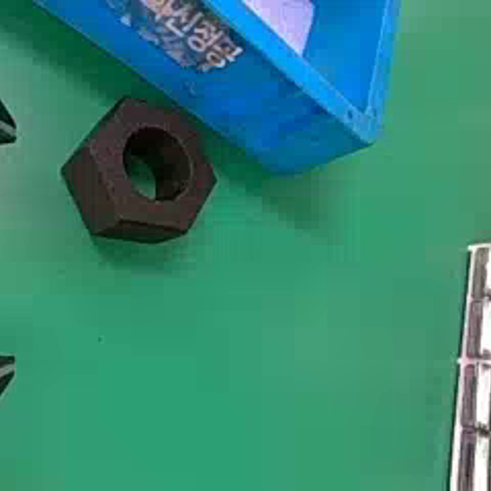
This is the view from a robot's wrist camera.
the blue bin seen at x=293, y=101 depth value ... 32.9 cm
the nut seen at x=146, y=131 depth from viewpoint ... 30.0 cm
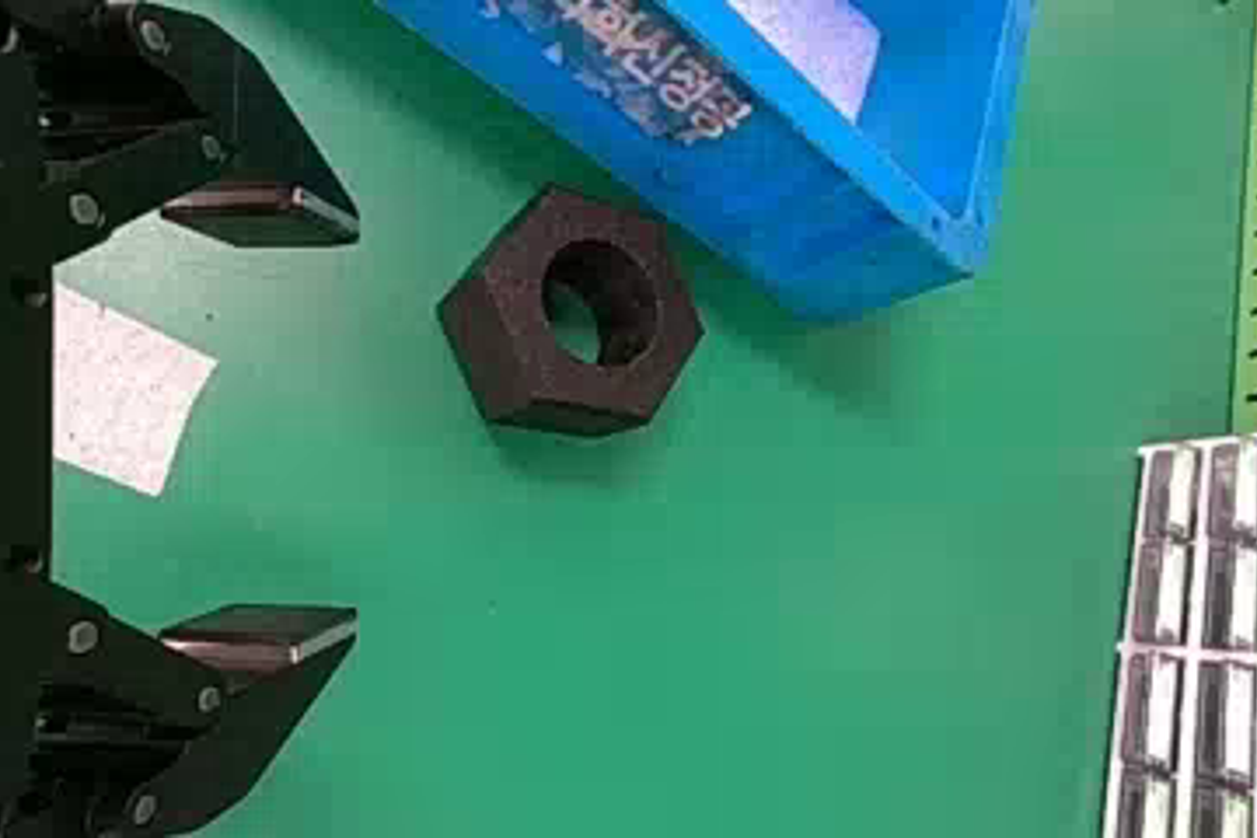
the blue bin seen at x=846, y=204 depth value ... 32.6 cm
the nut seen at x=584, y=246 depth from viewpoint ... 29.4 cm
